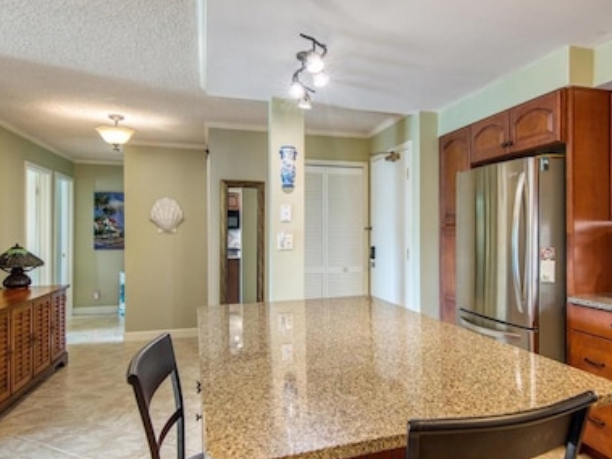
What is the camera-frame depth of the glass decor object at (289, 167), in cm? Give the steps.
Edges: (288, 145), (288, 191)
Physical span across the view ≈ 36.0 cm
Span in pixels = 191 − 145 = 46 px
Focal length ≈ 440 px
Distance from the camera = focal length × physical span / span in pixels = 440 × 36.0 / 46 = 344.3 cm
